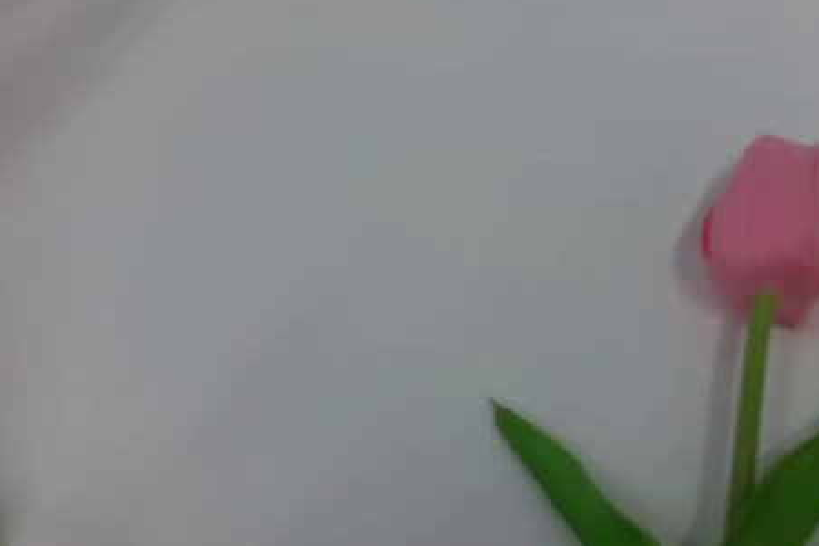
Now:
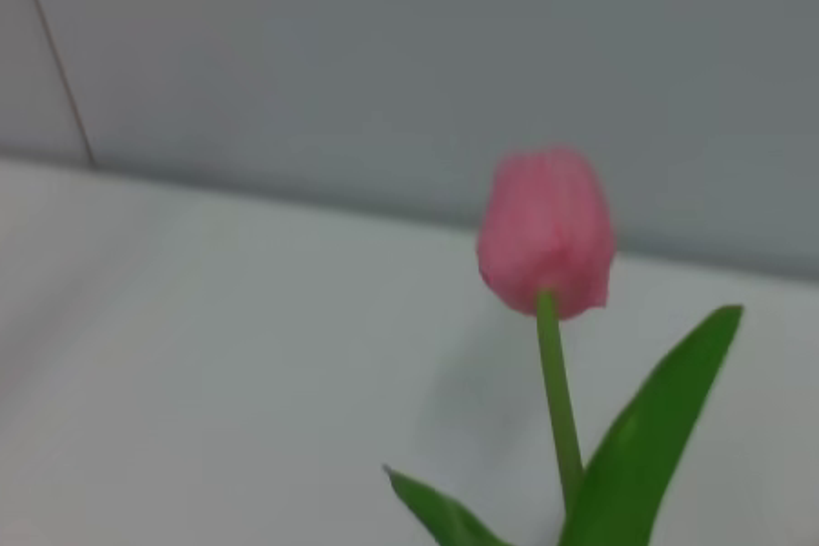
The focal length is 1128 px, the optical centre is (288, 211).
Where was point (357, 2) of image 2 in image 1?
out of view
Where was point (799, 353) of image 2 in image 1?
out of view
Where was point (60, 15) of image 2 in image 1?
out of view
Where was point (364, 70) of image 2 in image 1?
out of view
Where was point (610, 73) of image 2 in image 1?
out of view
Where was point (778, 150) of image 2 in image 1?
out of view
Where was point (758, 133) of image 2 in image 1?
out of view
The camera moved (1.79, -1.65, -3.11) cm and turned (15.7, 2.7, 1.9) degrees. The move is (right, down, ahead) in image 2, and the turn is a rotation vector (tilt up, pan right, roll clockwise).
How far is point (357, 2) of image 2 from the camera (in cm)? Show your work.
In image 1: out of view, so can't triangulate
Depth by eye ~ 48.9 cm
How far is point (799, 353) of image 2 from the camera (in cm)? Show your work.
In image 1: out of view, so can't triangulate
Depth by eye ~ 45.2 cm
